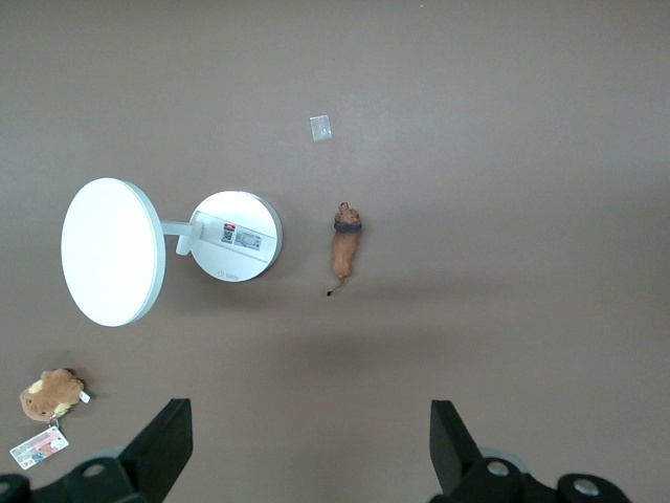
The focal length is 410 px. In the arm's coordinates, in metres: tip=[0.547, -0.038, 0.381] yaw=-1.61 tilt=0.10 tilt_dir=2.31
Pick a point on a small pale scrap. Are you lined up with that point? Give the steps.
Small pale scrap: pixel (321, 126)
Spot straight below the gripper: (350, 258)
Error right in the picture: about -0.035 m
Error up in the picture: about 0.172 m
Picture right, in the arm's axes = (cos(yaw), sin(yaw)) = (cos(-1.61), sin(-1.61)) = (-0.039, -0.999)
Picture up, in the arm's axes = (-sin(yaw), cos(yaw)) = (0.999, -0.039)
Move = error right * picture right + error up * picture up = -0.035 * (-0.039, -0.999) + 0.172 * (0.999, -0.039) = (0.173, 0.028) m
Target = tip + move = (0.547, -0.038) + (0.173, 0.028) = (0.720, -0.010) m
Distance to move = sqrt(0.173^2 + 0.028^2) = 0.175 m
Lined up (within 0.02 m)? 0.175 >= 0.02, so no
